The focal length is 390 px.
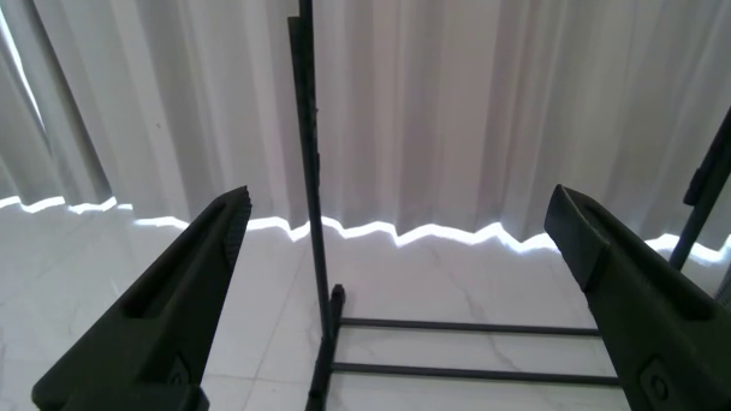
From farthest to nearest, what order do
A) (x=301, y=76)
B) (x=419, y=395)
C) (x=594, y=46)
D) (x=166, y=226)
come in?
(x=166, y=226)
(x=594, y=46)
(x=419, y=395)
(x=301, y=76)

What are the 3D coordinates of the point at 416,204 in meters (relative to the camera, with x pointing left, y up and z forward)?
(-0.178, 0.002, 1.371)

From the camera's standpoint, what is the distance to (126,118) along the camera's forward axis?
133.6cm

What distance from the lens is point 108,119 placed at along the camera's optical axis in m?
1.34

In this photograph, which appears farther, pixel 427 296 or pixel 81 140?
pixel 81 140

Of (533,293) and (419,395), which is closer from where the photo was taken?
(419,395)

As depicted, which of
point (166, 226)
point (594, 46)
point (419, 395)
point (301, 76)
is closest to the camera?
point (301, 76)

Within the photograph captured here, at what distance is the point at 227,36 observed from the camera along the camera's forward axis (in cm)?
115.5

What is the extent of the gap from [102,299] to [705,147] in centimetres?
179.1

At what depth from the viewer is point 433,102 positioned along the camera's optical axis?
1.21m

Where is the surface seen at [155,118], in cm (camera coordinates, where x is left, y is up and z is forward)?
(70.3, 29.3, 131.3)

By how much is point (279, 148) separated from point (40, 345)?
0.82m

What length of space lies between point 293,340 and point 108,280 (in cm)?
61.9

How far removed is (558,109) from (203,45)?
3.505 ft

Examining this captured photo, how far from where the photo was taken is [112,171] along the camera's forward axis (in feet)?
4.82

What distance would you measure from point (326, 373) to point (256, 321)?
0.27 m

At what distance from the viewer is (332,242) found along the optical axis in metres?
1.33

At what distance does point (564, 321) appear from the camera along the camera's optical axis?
3.408 ft

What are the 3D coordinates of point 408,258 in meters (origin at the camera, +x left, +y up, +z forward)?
(-0.137, -0.172, 1.260)

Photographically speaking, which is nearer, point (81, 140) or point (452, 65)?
point (452, 65)

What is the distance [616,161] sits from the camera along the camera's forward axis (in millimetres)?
1215

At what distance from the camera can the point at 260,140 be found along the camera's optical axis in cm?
130.4

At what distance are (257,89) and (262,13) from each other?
0.22 m
